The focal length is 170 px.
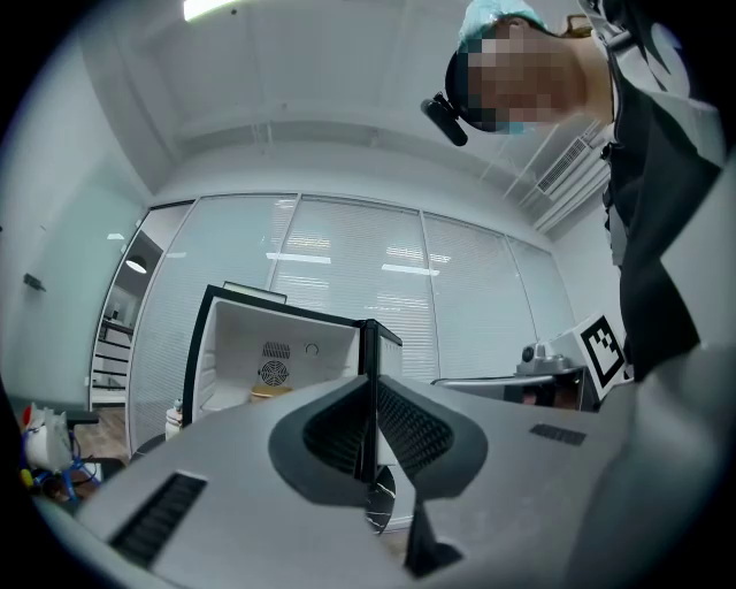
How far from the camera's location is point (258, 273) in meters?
1.007

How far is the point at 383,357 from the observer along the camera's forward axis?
49.9cm

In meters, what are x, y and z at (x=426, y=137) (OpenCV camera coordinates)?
(0.634, -1.817, 1.559)

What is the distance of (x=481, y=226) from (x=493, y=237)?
0.187m

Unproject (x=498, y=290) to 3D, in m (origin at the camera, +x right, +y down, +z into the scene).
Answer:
(1.104, -0.030, 1.312)

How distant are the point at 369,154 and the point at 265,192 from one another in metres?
1.263

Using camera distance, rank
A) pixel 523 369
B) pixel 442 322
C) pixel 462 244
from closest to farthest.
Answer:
pixel 523 369
pixel 442 322
pixel 462 244

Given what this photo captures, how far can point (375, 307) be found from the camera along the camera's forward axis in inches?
41.87

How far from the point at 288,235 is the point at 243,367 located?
99.0 cm

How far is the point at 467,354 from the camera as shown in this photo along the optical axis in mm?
1047

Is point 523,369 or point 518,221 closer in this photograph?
point 523,369

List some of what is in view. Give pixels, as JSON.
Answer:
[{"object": "container", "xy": [269, 392]}]

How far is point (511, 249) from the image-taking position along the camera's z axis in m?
1.571

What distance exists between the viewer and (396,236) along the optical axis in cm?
131.6

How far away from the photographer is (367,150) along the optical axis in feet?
5.737

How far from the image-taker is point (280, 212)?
47.93 inches

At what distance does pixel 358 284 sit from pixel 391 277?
0.771ft

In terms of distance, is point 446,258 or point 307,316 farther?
point 446,258
